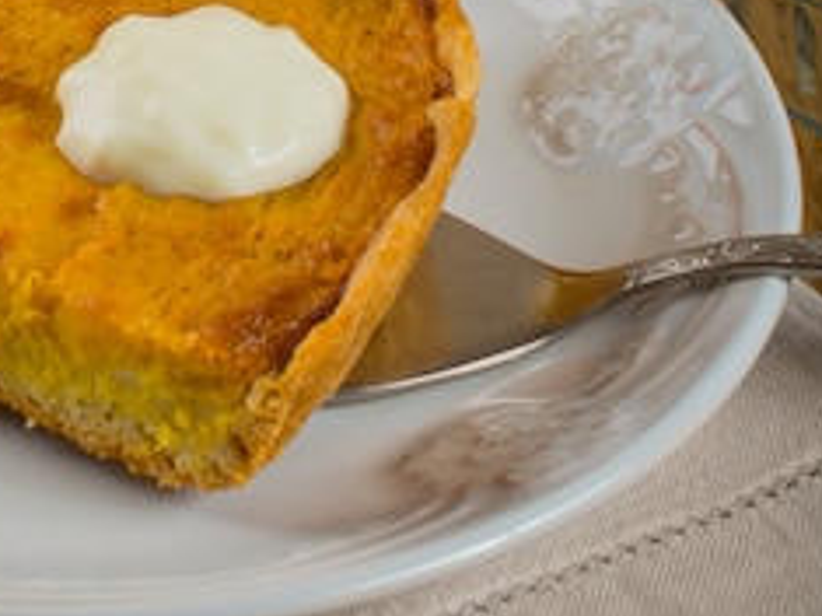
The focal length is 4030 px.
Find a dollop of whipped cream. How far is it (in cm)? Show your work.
Pixel: (201, 106)
Edges: (57, 99), (348, 106)
Size in pixels = √((348 - 57)² + (106 - 99)²) = 291 px
Real size ≈ 5.0 cm
Depth = focal length × real size / size in pixels = 4030 × 5.0 / 291 = 69.2 cm
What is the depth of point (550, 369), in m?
0.678
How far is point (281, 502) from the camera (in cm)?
65.6
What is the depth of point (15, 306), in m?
0.673
